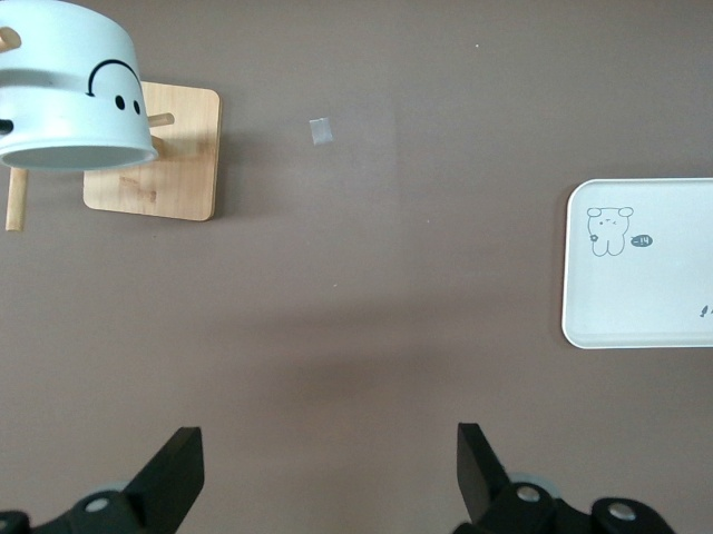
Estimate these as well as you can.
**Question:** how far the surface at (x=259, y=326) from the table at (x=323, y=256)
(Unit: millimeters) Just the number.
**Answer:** 126

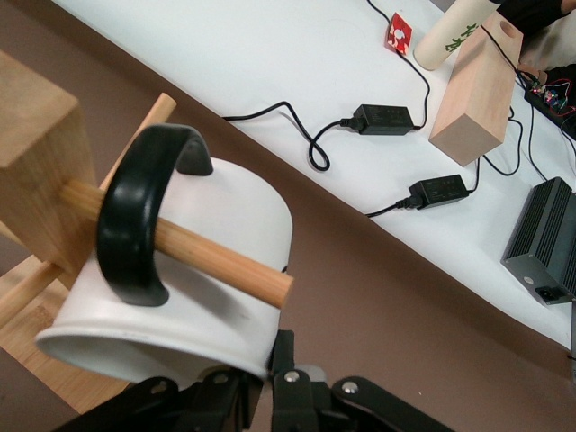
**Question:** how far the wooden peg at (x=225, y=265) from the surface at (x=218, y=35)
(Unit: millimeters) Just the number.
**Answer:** 573

